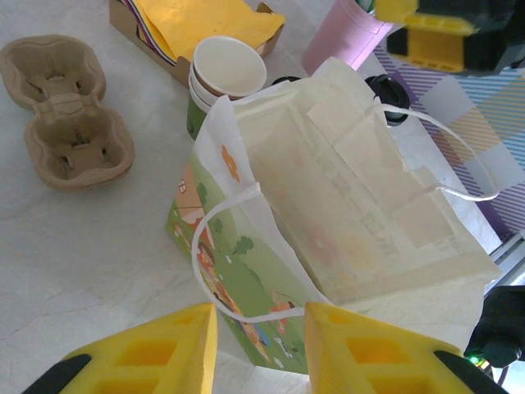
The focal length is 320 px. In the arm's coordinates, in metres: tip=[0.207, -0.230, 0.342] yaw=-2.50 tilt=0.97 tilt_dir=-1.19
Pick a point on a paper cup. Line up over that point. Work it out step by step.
Paper cup: pixel (230, 69)
Spot straight below the gripper: (158, 348)
Gap right in the image ≈ 0.030 m
Gap up in the image ≈ 0.289 m
Image right, in the arm's axes = (cos(yaw), sin(yaw)) = (cos(-2.50), sin(-2.50)) = (-0.801, -0.598)
Image up, in the arm's axes = (-sin(yaw), cos(yaw)) = (0.598, -0.801)
Move = gap right · image right + gap up · image up = 0.030 · (-0.801, -0.598) + 0.289 · (0.598, -0.801) = (0.149, -0.249) m
Target = tip + move = (0.207, -0.230) + (0.149, -0.249) = (0.356, -0.479) m
Length of the move = √(0.149² + (-0.249)²) = 0.290 m
Lined up already (within 0.02 m)? 0.290 ≥ 0.02, so no
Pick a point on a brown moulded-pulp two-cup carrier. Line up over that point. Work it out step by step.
Brown moulded-pulp two-cup carrier: pixel (79, 143)
Spot straight below the gripper: (158, 348)
Gap right in the image ≈ -0.131 m
Gap up in the image ≈ 0.236 m
Image right, in the arm's axes = (cos(yaw), sin(yaw)) = (cos(-2.50), sin(-2.50)) = (-0.801, -0.598)
Image up, in the arm's axes = (-sin(yaw), cos(yaw)) = (0.598, -0.801)
Move = gap right · image right + gap up · image up = -0.131 · (-0.801, -0.598) + 0.236 · (0.598, -0.801) = (0.246, -0.111) m
Target = tip + move = (0.207, -0.230) + (0.246, -0.111) = (0.453, -0.341) m
Length of the move = √(0.246² + (-0.111)²) = 0.270 m
Lined up already (within 0.02 m)? 0.270 ≥ 0.02, so no
